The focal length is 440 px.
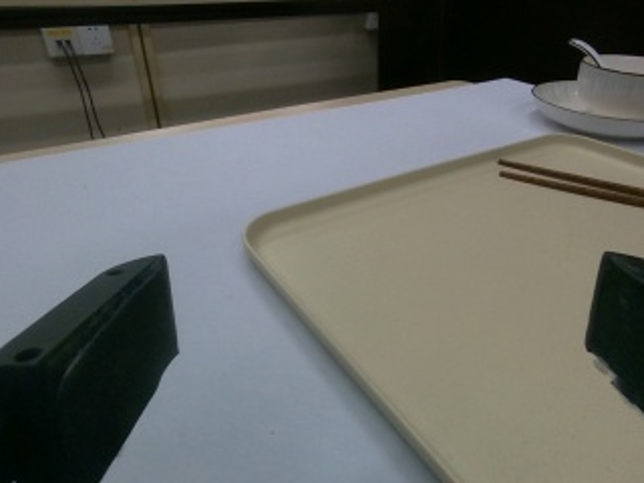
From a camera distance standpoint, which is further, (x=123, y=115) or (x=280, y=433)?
(x=123, y=115)

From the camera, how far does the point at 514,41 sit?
1025 mm

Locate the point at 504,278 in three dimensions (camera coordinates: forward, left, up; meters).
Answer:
(0.263, -0.111, -0.023)

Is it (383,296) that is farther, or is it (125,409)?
(383,296)

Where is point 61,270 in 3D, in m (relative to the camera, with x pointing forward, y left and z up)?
(0.278, 0.163, -0.018)

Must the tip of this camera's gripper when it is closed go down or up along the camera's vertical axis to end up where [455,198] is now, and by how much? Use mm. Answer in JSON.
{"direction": "up", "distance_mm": 42}

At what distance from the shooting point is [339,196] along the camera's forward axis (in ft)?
1.09

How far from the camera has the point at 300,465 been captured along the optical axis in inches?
6.69

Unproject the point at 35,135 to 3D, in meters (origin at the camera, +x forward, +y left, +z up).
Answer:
(1.458, 0.941, 0.347)

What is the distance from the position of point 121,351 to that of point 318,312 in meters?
0.17

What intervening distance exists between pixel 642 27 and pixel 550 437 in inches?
34.38

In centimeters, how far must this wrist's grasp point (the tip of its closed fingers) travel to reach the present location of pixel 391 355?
11.4

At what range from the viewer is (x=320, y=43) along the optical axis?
1764 mm

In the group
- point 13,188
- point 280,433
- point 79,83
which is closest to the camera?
point 280,433

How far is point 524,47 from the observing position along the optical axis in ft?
3.28

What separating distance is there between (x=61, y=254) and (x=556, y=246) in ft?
1.09

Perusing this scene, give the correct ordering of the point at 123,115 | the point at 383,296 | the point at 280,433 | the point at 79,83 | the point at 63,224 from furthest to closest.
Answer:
the point at 123,115
the point at 79,83
the point at 63,224
the point at 383,296
the point at 280,433

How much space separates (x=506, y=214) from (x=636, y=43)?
695 millimetres

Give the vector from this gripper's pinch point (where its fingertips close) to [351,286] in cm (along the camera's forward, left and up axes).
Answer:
(14.5, -0.4, -1.9)

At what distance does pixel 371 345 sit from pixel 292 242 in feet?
0.34

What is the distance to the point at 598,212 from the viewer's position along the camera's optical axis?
0.33m

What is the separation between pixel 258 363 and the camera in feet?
0.70

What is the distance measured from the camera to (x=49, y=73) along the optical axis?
4.574 feet

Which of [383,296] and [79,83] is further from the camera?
[79,83]

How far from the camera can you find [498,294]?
0.25m

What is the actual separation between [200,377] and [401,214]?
187 mm

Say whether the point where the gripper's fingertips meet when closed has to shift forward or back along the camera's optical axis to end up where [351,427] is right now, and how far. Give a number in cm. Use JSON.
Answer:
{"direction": "forward", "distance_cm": 7.0}
